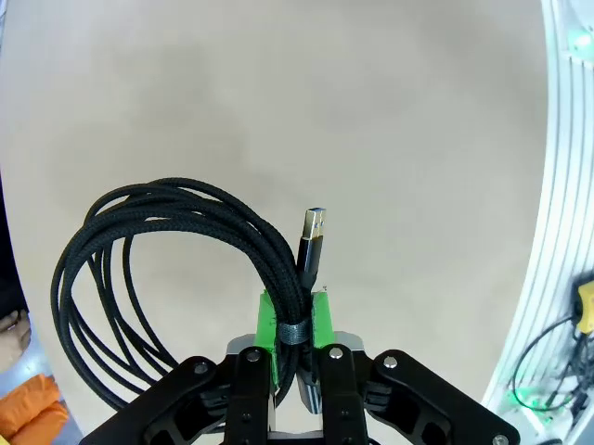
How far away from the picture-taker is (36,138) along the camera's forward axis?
0.909ft

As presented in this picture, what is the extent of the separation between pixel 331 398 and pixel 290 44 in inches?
10.01

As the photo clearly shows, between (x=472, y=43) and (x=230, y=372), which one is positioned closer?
(x=230, y=372)

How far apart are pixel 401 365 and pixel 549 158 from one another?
1.540 ft

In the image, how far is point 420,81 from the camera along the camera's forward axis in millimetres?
247

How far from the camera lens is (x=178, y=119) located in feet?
0.877

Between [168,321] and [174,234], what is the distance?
3.85 inches

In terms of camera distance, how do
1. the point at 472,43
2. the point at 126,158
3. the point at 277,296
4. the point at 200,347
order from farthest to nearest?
the point at 200,347
the point at 126,158
the point at 472,43
the point at 277,296

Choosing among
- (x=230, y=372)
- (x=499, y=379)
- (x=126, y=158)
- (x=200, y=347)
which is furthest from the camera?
(x=499, y=379)

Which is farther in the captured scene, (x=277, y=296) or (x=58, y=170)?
(x=58, y=170)

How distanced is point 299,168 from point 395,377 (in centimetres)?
20.6

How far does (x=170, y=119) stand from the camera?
268mm

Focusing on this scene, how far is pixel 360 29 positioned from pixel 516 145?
0.173 m

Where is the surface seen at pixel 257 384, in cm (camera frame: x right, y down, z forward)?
(-1.1, 4.6, 9.2)

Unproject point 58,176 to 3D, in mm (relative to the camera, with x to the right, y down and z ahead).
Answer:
(-249, -55, 288)

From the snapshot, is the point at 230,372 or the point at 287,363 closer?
the point at 230,372

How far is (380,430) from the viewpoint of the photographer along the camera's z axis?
1.167ft

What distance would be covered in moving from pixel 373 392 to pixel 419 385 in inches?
0.63

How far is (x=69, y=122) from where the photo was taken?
0.891 feet

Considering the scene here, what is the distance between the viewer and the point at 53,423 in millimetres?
1083

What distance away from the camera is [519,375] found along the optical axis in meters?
0.497

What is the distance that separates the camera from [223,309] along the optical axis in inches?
12.43

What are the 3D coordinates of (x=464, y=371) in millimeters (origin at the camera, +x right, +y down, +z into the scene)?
(191, 161, 326)
